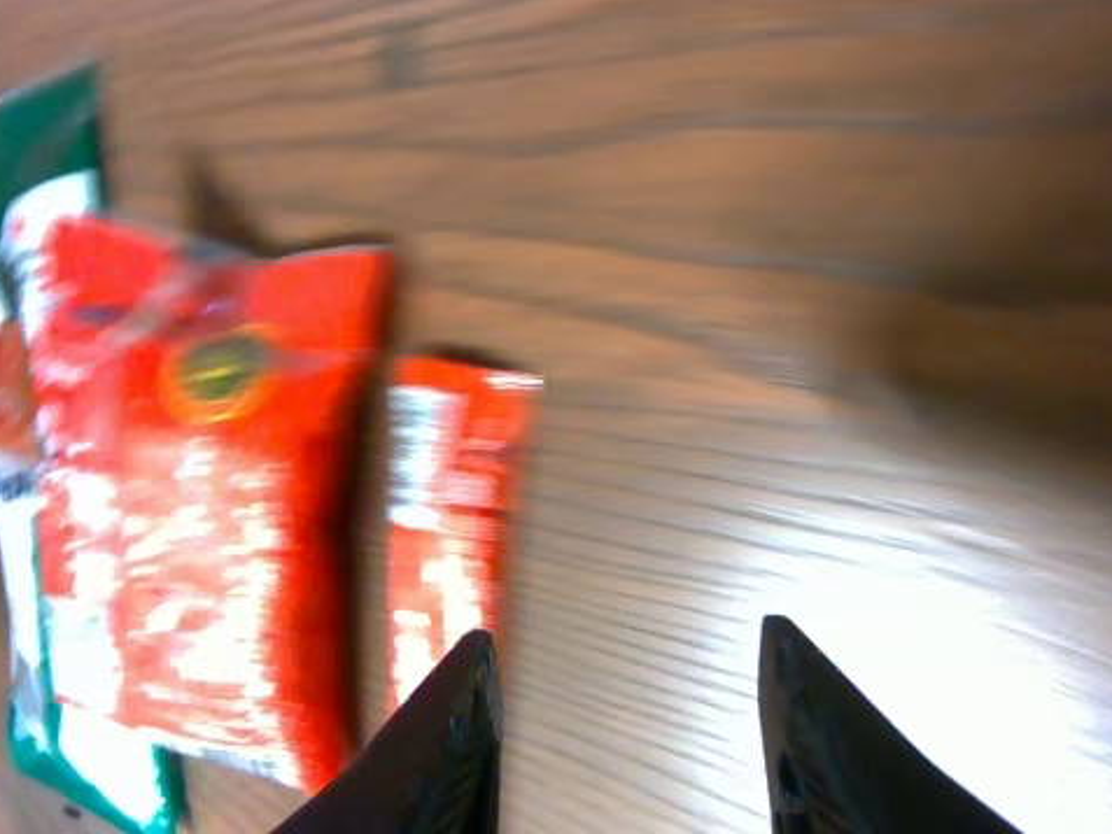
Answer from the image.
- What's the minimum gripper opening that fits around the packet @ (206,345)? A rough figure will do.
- About 8 centimeters.
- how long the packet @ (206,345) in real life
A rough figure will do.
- Probably 14 centimeters.
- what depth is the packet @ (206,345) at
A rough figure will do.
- Maybe 19 centimeters.
